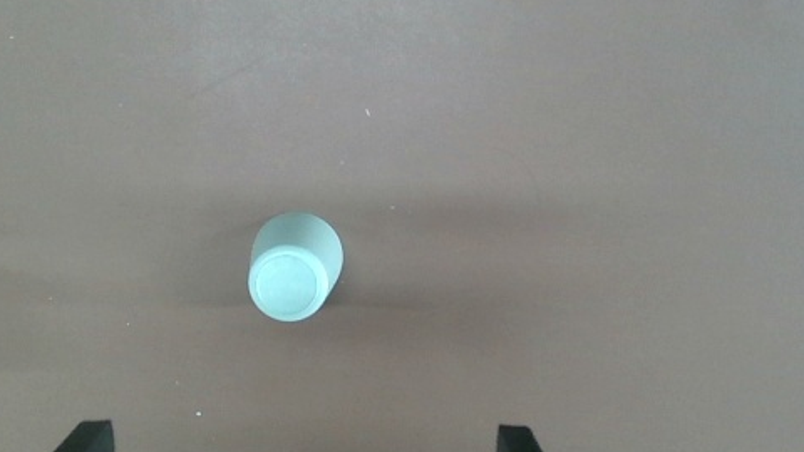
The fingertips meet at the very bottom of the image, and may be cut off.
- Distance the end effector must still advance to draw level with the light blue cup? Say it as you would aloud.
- two hundred ninety millimetres
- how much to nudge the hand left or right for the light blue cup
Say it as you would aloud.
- left twenty-seven millimetres
